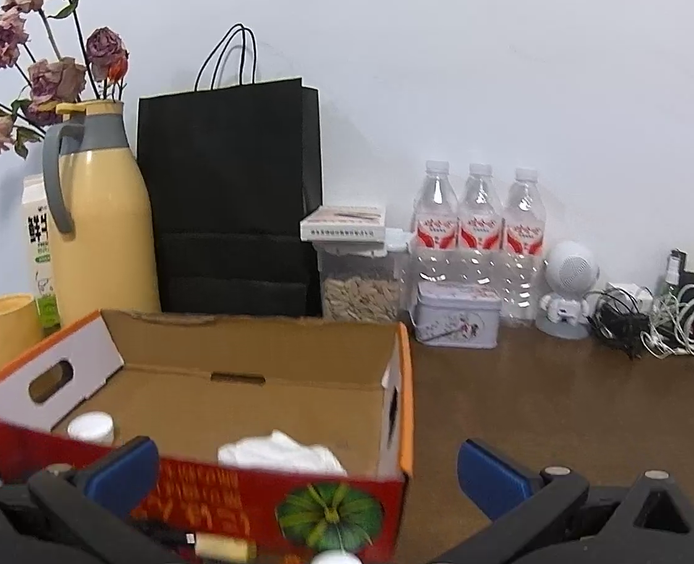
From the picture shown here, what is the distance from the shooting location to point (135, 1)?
0.625m

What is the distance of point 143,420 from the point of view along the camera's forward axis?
1.218ft

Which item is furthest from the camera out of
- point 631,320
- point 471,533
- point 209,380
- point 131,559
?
point 631,320

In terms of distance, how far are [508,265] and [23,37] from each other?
2.430 feet

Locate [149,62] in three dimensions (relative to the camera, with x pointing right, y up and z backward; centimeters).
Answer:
(-31.5, 37.5, -65.2)

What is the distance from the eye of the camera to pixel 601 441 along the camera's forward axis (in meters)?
0.349

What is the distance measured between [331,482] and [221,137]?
1.583 feet

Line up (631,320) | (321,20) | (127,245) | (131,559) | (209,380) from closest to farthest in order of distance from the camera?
(131,559) < (209,380) < (127,245) < (631,320) < (321,20)

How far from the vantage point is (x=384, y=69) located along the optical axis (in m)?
0.615

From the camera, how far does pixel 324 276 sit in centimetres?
57.7

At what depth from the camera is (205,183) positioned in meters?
0.584

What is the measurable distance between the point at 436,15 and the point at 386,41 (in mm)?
85

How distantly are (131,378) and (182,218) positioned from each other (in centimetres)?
24.6

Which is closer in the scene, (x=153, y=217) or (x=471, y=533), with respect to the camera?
(x=471, y=533)

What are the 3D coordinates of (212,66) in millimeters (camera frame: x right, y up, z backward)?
(-201, 343, -644)

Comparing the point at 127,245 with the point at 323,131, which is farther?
the point at 323,131

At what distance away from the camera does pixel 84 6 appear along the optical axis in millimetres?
634

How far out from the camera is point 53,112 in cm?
49.2

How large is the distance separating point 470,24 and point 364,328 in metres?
0.477

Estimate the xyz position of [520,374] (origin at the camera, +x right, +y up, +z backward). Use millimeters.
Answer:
(197, -100, -485)

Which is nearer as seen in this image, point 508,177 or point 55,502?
point 55,502

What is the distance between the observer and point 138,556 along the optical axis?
0.176ft

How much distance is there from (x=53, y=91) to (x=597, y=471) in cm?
72.8
